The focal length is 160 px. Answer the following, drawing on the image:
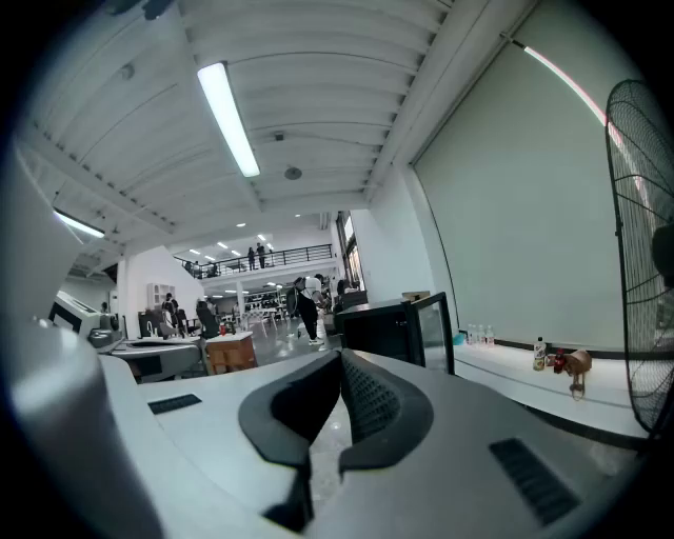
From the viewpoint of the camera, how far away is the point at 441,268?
1687 mm

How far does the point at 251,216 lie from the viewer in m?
2.766

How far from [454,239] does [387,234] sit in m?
1.243

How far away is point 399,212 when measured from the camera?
215.5 centimetres

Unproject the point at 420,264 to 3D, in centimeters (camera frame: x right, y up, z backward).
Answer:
(102.6, 8.2, -188.5)

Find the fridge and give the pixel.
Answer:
[381, 327]

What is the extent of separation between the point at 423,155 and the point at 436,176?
39.1 cm

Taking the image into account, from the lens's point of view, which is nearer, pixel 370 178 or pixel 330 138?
pixel 330 138

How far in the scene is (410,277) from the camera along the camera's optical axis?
2.150 m

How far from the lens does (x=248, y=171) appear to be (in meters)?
1.517

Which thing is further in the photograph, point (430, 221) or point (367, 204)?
point (367, 204)

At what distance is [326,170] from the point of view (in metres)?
2.361

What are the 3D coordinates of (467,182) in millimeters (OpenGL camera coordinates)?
(1265, 880, -1209)

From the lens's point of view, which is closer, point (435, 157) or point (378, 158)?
point (435, 157)

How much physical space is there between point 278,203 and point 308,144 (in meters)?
1.359

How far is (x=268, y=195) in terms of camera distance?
2.632m

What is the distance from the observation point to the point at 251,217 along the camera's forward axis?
2768mm

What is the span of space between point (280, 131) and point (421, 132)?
5.568 feet
